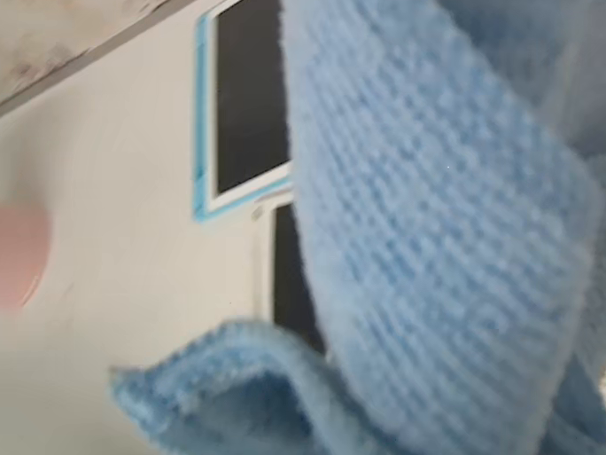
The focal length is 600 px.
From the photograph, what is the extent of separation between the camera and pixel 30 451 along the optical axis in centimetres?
58.2

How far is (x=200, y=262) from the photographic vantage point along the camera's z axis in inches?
19.39

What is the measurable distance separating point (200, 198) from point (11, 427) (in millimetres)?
260

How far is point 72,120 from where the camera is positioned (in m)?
0.674

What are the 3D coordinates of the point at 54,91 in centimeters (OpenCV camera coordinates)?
(-27.1, -14.7, 71.6)

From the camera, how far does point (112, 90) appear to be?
2.097 ft

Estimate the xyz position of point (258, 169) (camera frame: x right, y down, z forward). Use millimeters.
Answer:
(-31, -43, 470)

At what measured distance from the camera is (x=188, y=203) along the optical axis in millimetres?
519

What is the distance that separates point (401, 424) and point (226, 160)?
1.441 feet

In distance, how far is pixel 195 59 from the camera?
0.558 meters

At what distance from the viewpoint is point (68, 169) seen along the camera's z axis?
2.151 feet

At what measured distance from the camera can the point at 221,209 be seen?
0.487 meters

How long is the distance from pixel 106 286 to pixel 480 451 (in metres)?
0.531

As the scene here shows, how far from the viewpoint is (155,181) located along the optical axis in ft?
1.823

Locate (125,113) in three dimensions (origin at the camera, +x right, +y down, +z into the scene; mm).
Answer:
(-167, -107, 610)
